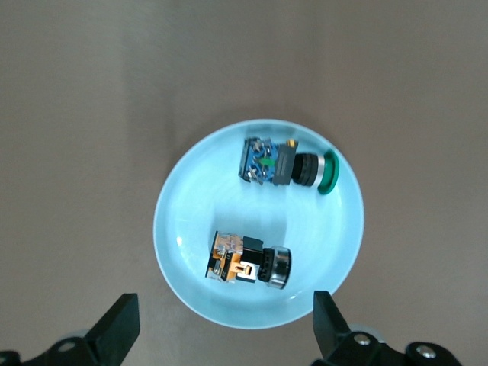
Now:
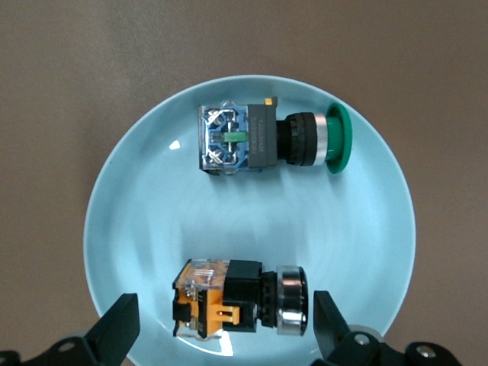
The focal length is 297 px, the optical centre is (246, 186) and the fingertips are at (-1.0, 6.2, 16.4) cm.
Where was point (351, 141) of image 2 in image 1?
[337, 177]
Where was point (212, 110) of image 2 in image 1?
[257, 141]
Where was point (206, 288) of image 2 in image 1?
[233, 251]
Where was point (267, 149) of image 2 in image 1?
[286, 174]
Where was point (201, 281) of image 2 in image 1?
[228, 247]
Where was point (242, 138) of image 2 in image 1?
[271, 163]
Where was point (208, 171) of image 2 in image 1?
[243, 177]
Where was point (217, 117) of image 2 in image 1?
[259, 147]
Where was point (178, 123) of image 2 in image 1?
[227, 139]
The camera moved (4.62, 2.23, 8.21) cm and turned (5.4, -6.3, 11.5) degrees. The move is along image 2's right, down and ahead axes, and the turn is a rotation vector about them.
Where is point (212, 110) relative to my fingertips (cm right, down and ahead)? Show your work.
In image 1: (257, 141)
Lens distortion: small
Corrected for the turn = (257, 141) rotated by (-5.4, 6.3, -11.5) degrees = (283, 164)
Disparity in x = 283 − 212 = 71 px
Pixels from centre = 283 − 246 = 37 px
Depth = (focal length × move right − pixels from centre × move ahead) ÷ disparity = (297 × 4.62 − 37 × 8.21) ÷ 71 = (1372.14 − 303.77) ÷ 71 = 1068.37 ÷ 71 = 15.0 cm
Right of the camera = (x − centre x) × depth ÷ focal length = (212 − 246) × 15.0 ÷ 297 = -1.7 cm
Down from the camera = (y − centre y) × depth ÷ focal length = (110 − 186) × 15.0 ÷ 297 = -3.8 cm
From the fingertips = (right, down, depth) − fingertips = (-1.7, -3.8, 15.0) − (-1.0, 6.2, 16.4) = (-0.7, -10.0, -1.4) cm
Between the fingers? no
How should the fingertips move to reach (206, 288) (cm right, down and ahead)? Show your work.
In image 1: (233, 251)
Lens distortion: small
Corrected for the turn = (233, 251) rotated by (-5.4, 6.3, -11.5) degrees = (282, 279)
Disparity in x = 282 − 206 = 76 px
Pixels from centre = 282 − 246 = 36 px
Depth = (focal length × move right − pixels from centre × move ahead) ÷ disparity = (297 × 4.62 − 36 × 8.21) ÷ 76 = (1372.14 − 295.56) ÷ 76 = 1076.58 ÷ 76 = 14.2 cm
Right of the camera = (x − centre x) × depth ÷ focal length = (206 − 246) × 14.2 ÷ 297 = -1.9 cm
Down from the camera = (y − centre y) × depth ÷ focal length = (288 − 186) × 14.2 ÷ 297 = 4.9 cm
From the fingertips = (right, down, depth) − fingertips = (-1.9, 4.9, 14.2) − (-1.0, 6.2, 16.4) = (-0.9, -1.3, -2.2) cm
Between the fingers? maybe
